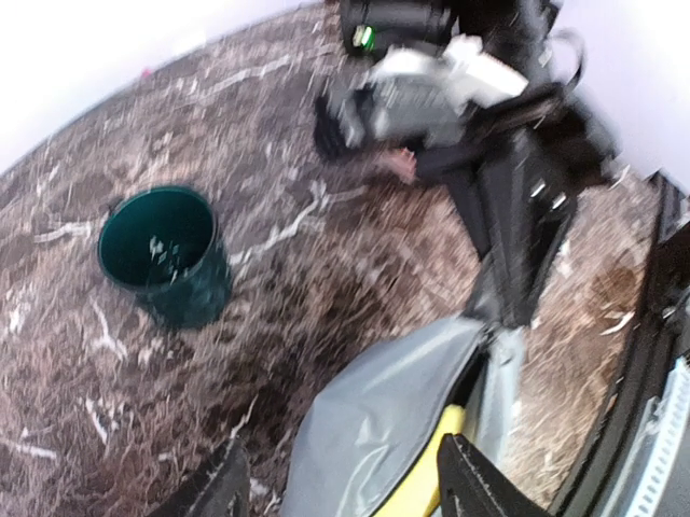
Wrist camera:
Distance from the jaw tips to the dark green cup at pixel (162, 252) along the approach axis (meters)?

0.202 m.

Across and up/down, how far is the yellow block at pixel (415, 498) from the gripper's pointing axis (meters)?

Right: 0.036 m, down: 0.080 m.

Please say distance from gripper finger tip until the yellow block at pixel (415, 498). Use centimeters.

9.3 cm.

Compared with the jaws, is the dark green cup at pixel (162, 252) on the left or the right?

Left.

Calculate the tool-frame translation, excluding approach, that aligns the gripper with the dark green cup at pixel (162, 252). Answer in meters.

Left: 0.149 m, down: 0.024 m.

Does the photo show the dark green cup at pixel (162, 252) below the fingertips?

No.

